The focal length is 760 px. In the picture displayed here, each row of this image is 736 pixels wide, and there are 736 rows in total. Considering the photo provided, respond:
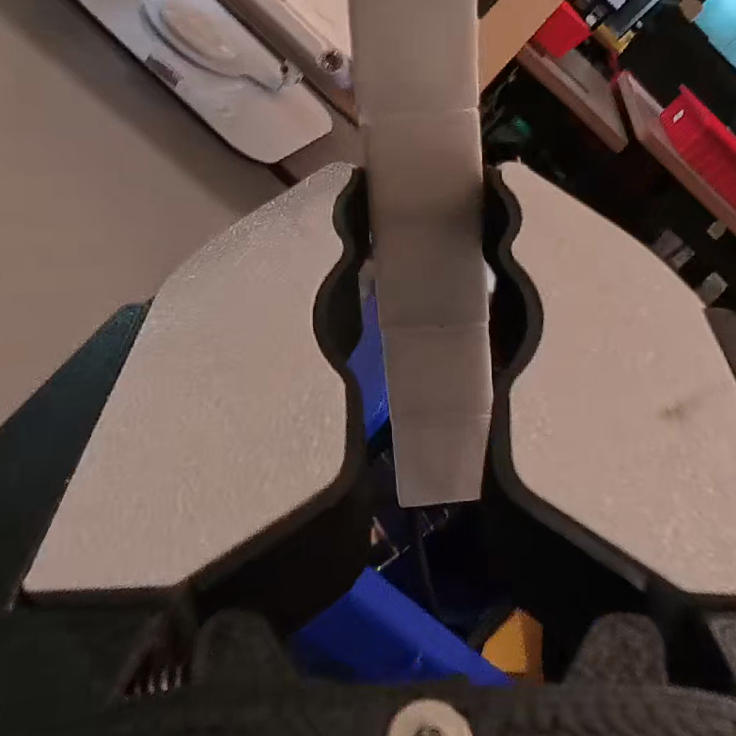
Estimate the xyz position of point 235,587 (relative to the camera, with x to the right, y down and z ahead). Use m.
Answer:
(-0.011, 0.017, 0.072)

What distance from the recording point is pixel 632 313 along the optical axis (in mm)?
91

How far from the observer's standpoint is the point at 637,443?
0.254ft

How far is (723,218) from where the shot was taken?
1.633m

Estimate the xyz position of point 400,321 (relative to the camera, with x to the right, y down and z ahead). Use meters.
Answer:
(0.007, -0.010, 0.136)

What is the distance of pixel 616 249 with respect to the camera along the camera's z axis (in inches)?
3.98

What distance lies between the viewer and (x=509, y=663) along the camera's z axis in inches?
12.69

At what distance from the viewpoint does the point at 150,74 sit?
1.564 ft

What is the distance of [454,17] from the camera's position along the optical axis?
0.104 meters

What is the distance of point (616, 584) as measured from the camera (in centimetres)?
6.9

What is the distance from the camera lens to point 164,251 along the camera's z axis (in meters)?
0.384

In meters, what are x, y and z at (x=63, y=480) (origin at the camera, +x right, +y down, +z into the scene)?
(-0.028, 0.009, 0.078)
